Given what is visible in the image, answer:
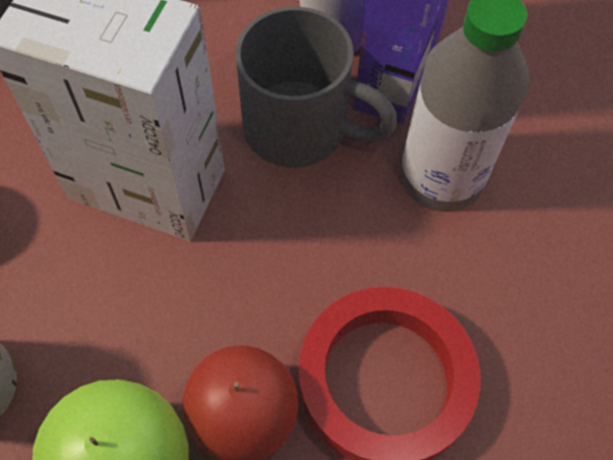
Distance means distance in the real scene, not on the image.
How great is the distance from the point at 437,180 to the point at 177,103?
182 millimetres

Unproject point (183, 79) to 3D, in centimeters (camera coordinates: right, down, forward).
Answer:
(-6.6, -8.0, 41.7)

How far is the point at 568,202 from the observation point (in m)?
0.55

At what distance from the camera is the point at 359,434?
1.484 ft

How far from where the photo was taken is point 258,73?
0.56 meters

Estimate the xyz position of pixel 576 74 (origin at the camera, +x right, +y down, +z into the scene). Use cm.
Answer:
(20.0, -11.5, 59.7)

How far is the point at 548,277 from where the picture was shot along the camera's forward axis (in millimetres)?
524

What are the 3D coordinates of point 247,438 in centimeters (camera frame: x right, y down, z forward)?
(-3.2, 11.2, 42.2)

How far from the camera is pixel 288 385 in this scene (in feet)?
1.44

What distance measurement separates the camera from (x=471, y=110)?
17.34 inches

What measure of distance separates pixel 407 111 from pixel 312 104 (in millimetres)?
100

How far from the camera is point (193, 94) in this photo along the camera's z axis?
440 millimetres

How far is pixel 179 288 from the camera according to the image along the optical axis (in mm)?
516

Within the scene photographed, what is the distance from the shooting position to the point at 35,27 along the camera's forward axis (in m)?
0.40

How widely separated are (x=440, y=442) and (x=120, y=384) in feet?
0.60

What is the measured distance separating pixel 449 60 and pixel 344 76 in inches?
3.16
